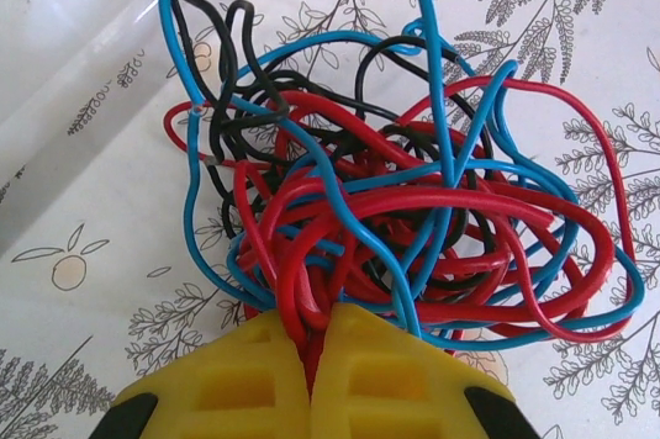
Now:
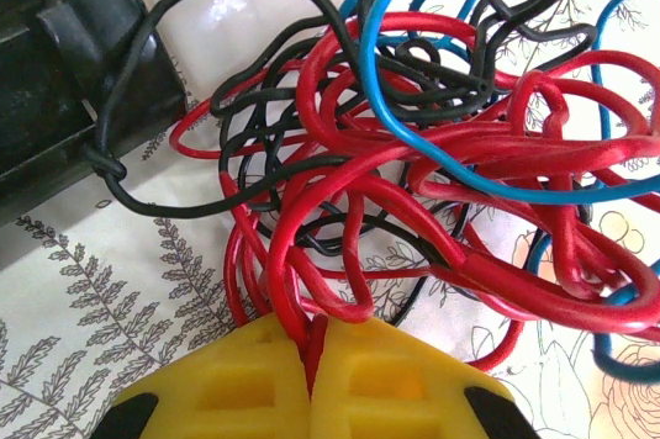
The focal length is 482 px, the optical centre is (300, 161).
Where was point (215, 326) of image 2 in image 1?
[12, 403]
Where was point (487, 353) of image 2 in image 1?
hidden
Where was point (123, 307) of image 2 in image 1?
out of view
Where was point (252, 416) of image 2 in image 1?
on the gripper
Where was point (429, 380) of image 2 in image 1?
on the gripper
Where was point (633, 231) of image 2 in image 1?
hidden
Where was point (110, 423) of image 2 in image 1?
on the gripper
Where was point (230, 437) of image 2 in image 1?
on the gripper
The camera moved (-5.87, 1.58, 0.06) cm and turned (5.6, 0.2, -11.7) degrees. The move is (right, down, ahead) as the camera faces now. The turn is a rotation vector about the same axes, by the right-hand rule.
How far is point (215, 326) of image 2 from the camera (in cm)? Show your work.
In image 1: (12, 403)
Lens distortion: small
With the camera's turn undone = (12, 403) rotated by (-5.6, -0.2, 11.7) degrees = (-55, 397)
Shift in x = -55 - 215 = -270 px
Pixels from centre = -55 - 300 = -355 px
Depth = (focal length · move right - pixels from centre · move ahead) / shift = (482 · (-5.87) - (-355) · 0.06) / (-270) = (-2829.34 - (-21.3)) / (-270) = -2808.04 / (-270) = 10.4 cm
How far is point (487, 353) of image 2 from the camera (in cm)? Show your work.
In image 1: hidden, so can't triangulate
Depth ≈ 11.0 cm
